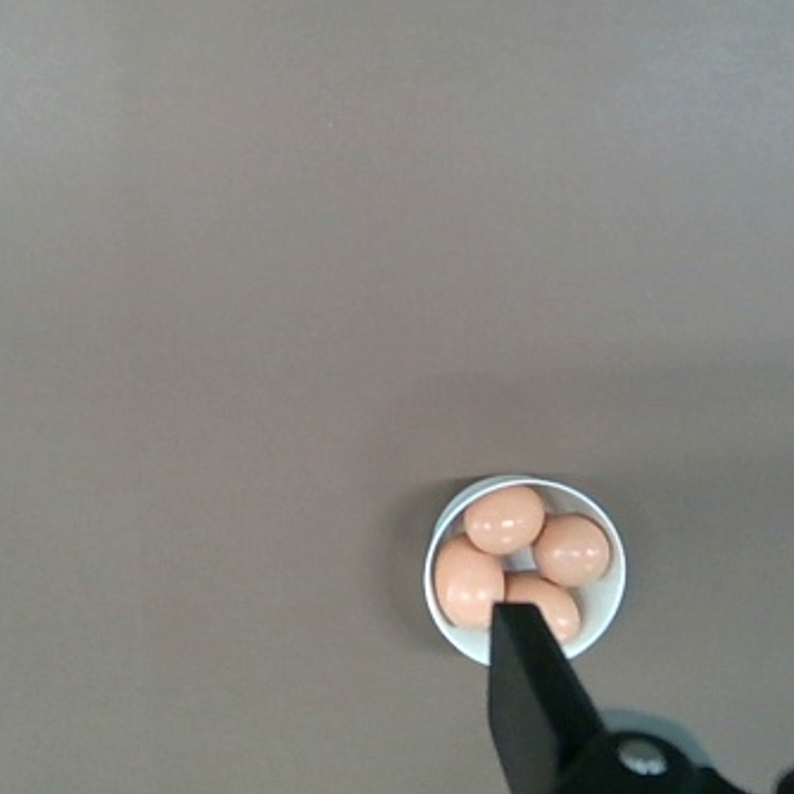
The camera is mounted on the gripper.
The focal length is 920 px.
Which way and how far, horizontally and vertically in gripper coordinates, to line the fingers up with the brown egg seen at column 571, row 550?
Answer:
right by 0.178 m; down by 0.135 m
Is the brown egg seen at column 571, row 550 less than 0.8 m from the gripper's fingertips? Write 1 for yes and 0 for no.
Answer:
1
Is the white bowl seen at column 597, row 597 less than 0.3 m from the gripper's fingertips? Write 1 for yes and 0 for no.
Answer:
0
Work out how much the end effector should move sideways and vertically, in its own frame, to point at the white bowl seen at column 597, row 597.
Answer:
right by 0.197 m; down by 0.167 m
